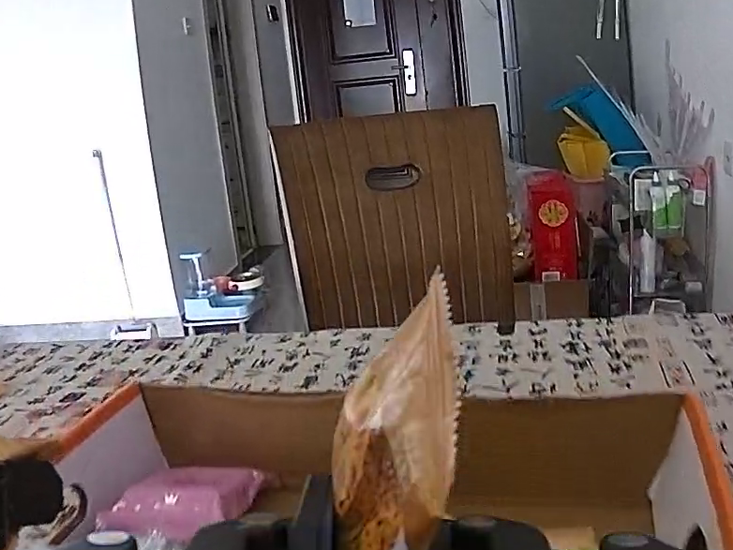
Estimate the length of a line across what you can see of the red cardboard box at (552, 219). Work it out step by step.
True span: about 28.0 cm
Edge pixels: (548, 172), (558, 278)
Apparent span = sqrt((558 - 548)^2 + (278 - 172)^2) = 106 px
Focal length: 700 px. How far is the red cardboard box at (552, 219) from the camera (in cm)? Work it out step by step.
Depth = focal length * true span / apparent span = 700 * 28.0 / 106 = 184.9 cm
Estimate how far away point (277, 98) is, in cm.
416.4
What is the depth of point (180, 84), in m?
2.89
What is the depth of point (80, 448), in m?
0.35
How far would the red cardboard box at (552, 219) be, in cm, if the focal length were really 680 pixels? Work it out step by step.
Depth = focal length * true span / apparent span = 680 * 28.0 / 106 = 179.6 cm
